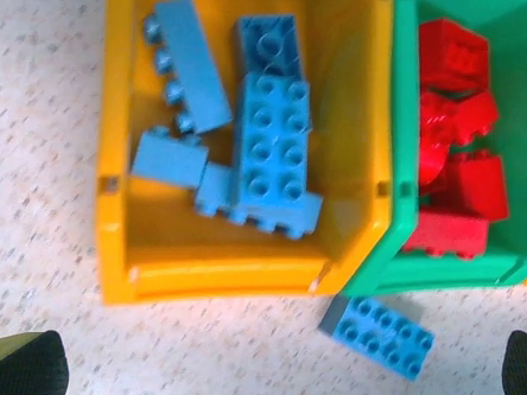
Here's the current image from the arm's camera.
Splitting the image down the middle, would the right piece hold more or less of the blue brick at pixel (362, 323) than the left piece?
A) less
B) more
B) more

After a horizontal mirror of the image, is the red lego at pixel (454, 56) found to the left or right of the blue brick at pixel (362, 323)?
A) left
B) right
A) left

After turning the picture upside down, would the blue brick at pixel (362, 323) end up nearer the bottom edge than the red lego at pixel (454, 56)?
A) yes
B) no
B) no

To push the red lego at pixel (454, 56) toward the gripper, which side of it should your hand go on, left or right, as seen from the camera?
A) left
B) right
B) right

